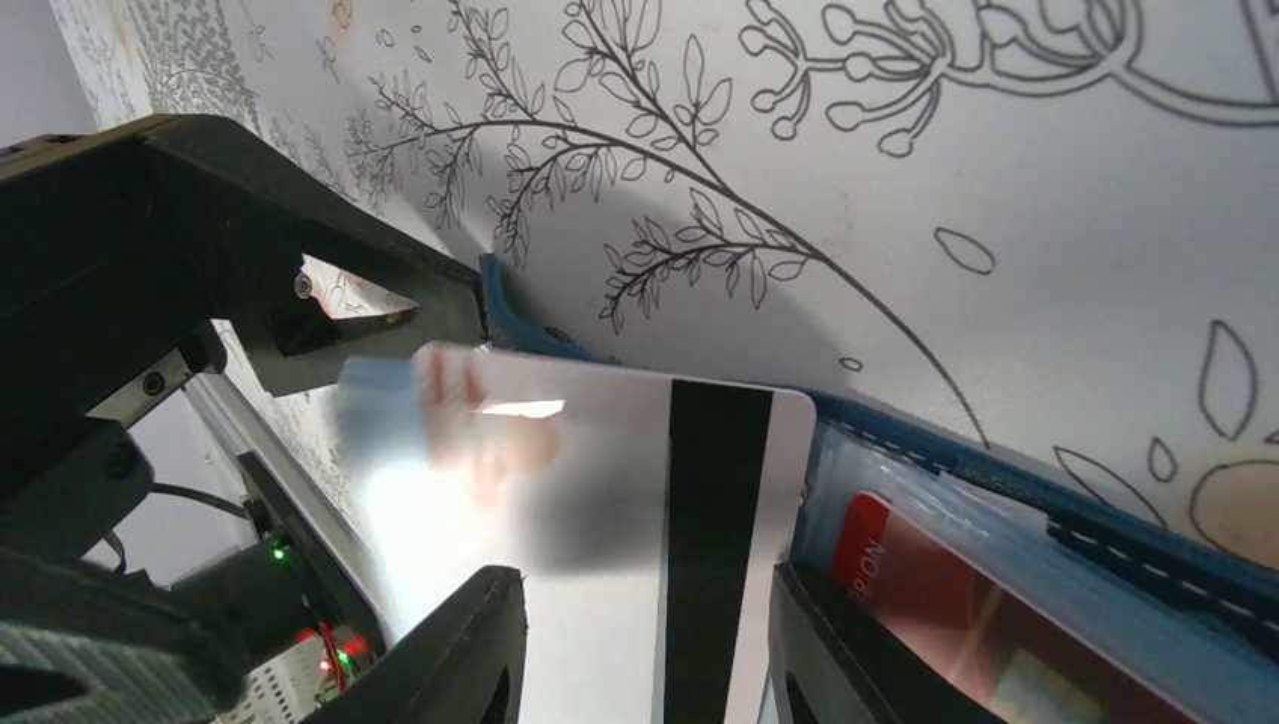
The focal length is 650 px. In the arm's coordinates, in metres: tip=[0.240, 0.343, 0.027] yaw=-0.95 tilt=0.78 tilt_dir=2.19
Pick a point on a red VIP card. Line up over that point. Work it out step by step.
Red VIP card: at (1000, 652)
Going straight down, the gripper lands at: (695, 567)
Gap right in the image ≈ 0.041 m
Gap up in the image ≈ 0.010 m (as if seen from straight overhead; perspective puts the point's pixel below the landing spot)
Image right, in the arm's axes = (cos(yaw), sin(yaw)) = (cos(-0.95), sin(-0.95)) = (0.582, -0.813)
Image up, in the arm's axes = (-sin(yaw), cos(yaw)) = (0.813, 0.582)
Move = gap right × image right + gap up × image up = 0.041 × (0.582, -0.813) + 0.010 × (0.813, 0.582) = (0.032, -0.028) m
Target = tip + move = (0.240, 0.343) + (0.032, -0.028) = (0.272, 0.315) m
Length of the move = √(0.032² + (-0.028)²) = 0.043 m
Lined up already (within 0.02 m)? 0.043 ≥ 0.02, so no
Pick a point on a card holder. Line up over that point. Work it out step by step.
Card holder: at (1174, 581)
Going straight down, the gripper lands at: (695, 567)
Gap right in the image ≈ 0.052 m
Gap up in the image ≈ 0.024 m (as if seen from straight overhead; perspective puts the point's pixel below the landing spot)
Image right, in the arm's axes = (cos(yaw), sin(yaw)) = (cos(-0.95), sin(-0.95)) = (0.582, -0.813)
Image up, in the arm's axes = (-sin(yaw), cos(yaw)) = (0.813, 0.582)
Move = gap right × image right + gap up × image up = 0.052 × (0.582, -0.813) + 0.024 × (0.813, 0.582) = (0.050, -0.028) m
Target = tip + move = (0.240, 0.343) + (0.050, -0.028) = (0.290, 0.315) m
Length of the move = √(0.050² + (-0.028)²) = 0.057 m
Lined up already (within 0.02 m)? 0.057 ≥ 0.02, so no
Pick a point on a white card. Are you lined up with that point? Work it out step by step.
White card: at (601, 475)
Going straight down, the gripper lands at: (695, 567)
Gap right in the image ≈ -0.016 m
Gap up in the image ≈ 0.012 m
Image right, in the arm's axes = (cos(yaw), sin(yaw)) = (cos(-0.95), sin(-0.95)) = (0.582, -0.813)
Image up, in the arm's axes = (-sin(yaw), cos(yaw)) = (0.813, 0.582)
Move = gap right × image right + gap up × image up = -0.016 × (0.582, -0.813) + 0.012 × (0.813, 0.582) = (0.000, 0.020) m
Target = tip + move = (0.240, 0.343) + (0.000, 0.020) = (0.240, 0.363) m
Length of the move = √(0.000² + 0.020²) = 0.02000 m
Lined up (within 0.02 m)? 0.02000 ≥ 0.02, so no
